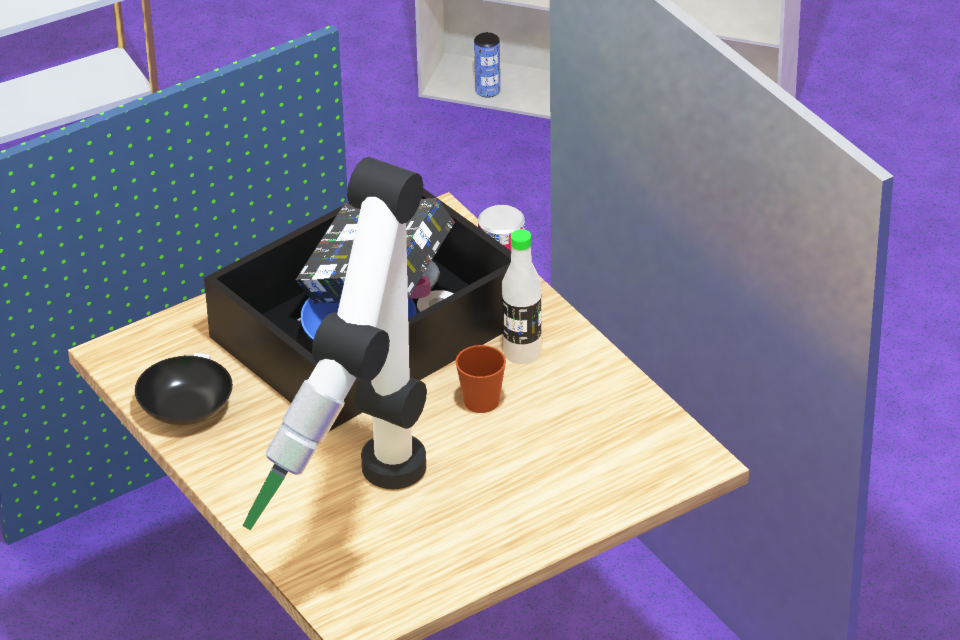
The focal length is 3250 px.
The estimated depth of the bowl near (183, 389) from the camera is 16.4 feet.
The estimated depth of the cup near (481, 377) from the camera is 16.1 feet.
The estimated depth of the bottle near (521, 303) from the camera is 16.3 feet.
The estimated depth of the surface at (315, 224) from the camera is 16.8 feet.
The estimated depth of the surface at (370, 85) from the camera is 22.4 feet.
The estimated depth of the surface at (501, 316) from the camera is 16.7 feet.
